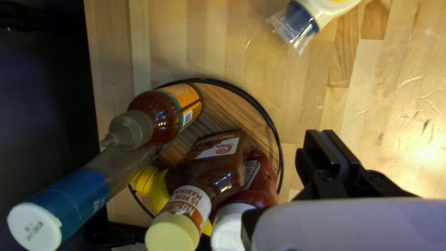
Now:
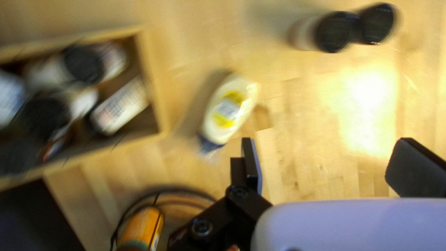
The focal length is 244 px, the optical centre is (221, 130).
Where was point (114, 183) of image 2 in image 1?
[158, 53]
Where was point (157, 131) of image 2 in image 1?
out of view
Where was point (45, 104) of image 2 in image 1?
out of view
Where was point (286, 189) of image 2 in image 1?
[364, 140]
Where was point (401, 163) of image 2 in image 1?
on the gripper
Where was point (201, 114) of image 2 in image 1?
out of view
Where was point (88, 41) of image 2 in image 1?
out of view
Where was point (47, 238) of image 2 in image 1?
[63, 114]
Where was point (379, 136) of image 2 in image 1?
out of view
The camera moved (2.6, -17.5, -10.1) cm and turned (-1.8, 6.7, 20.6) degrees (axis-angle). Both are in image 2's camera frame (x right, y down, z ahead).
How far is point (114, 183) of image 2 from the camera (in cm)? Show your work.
Same point in image 1: (158, 53)
Lens distortion: small
Without the rotation = (158, 53) rotated by (1.8, -6.7, -20.6) degrees = (100, 75)
Shift in y = 75 − 183 = -108 px
Pixels from centre = 75 − 130 = -55 px
Depth = (focal length × move down − pixels from centre × move ahead) ÷ shift = (244 × (-17.5) − (-55) × (-10.1)) ÷ (-108) = (-4270 − 555.5) ÷ (-108) = -4825.5 ÷ (-108) = 44.7 cm
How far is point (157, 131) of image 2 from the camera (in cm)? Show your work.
Same point in image 1: out of view, so can't triangulate
Depth ≈ 35.8 cm
